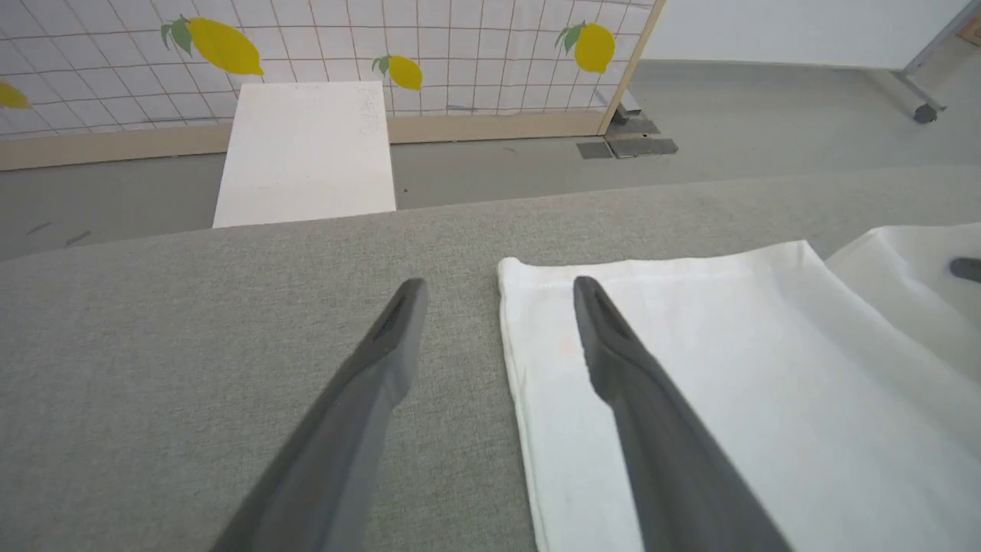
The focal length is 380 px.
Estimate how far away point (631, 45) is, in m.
0.67
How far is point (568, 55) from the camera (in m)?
0.66
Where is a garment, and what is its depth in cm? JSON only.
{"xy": [728, 384], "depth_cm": 18.9}
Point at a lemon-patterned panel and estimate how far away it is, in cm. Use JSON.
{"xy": [460, 46], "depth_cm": 60.7}
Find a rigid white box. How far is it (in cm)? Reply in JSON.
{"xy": [307, 153], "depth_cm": 52.7}
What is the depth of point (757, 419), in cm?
18.1
